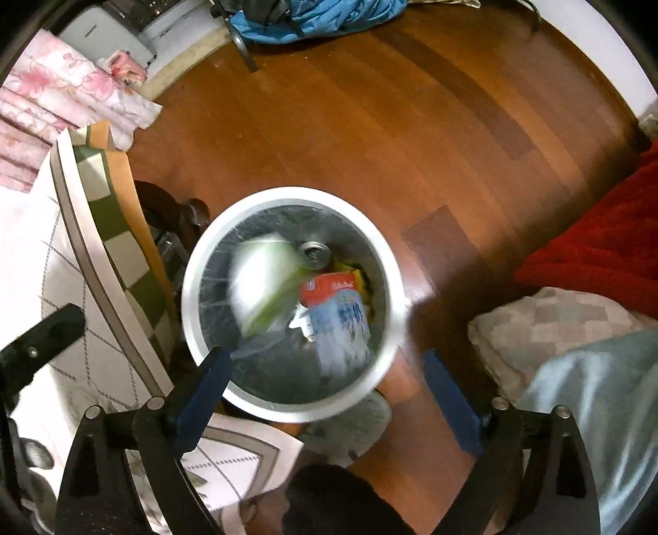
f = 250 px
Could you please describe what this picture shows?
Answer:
A wide-angle view looks down at a round, white-rimmed bin with some rubbish inside, standing on a brown wooden floor with fabrics around it and black and blue gripper jaws in the foreground.
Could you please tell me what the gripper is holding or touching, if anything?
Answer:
Nothing, as far as can be seen.
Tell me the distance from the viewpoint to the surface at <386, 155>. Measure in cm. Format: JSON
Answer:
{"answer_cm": 50.8}
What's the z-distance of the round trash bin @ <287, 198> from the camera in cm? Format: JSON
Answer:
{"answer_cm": 25.7}
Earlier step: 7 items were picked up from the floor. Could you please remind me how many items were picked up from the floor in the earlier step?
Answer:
In the earlier step, 7 items were picked up from the floor.
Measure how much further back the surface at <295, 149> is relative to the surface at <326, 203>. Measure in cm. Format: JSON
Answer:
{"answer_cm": 30.5}
